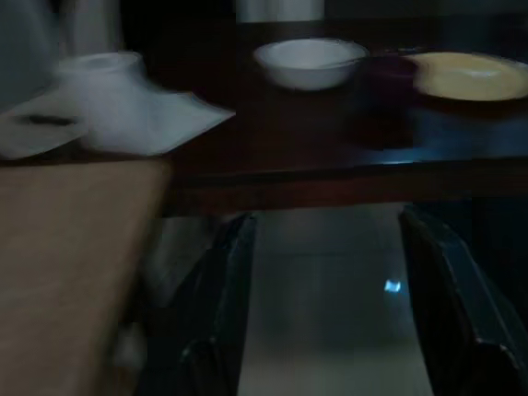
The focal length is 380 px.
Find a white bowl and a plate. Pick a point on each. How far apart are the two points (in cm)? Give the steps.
White bowl: at (322, 55), depth ≈ 65.1 cm
Plate: at (467, 77), depth ≈ 63.1 cm
Difference in the image plane ≈ 24.6 cm
Depth difference = 65.1 − 63.1 = 2.0 cm
Straight-line distance = √(difference in the image plane² + depth difference²) = √(24.6² + 2.0²) = 24.7 cm
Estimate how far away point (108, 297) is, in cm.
25.9
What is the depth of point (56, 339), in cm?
23.6
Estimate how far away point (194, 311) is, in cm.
7.1
